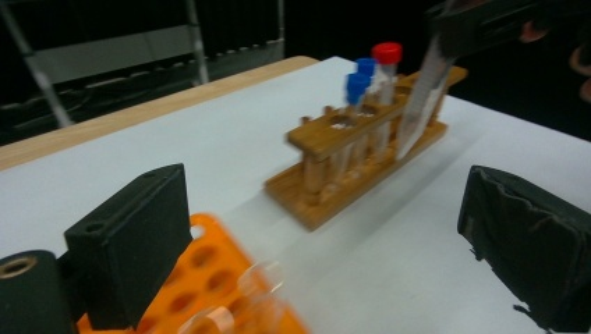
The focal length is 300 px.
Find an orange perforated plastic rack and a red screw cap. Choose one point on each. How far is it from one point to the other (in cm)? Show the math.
Orange perforated plastic rack: at (200, 287), depth ≈ 17.1 cm
Red screw cap: at (386, 52), depth ≈ 24.0 cm
Gap in the image plane ≈ 20.4 cm
Depth gap = 24.0 − 17.1 = 6.9 cm
Total distance = √(gap in the image plane² + depth gap²) = √(20.4² + 6.9²) = 21.5 cm
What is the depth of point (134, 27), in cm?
177.1
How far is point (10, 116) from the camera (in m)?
1.633
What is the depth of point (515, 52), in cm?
73.2
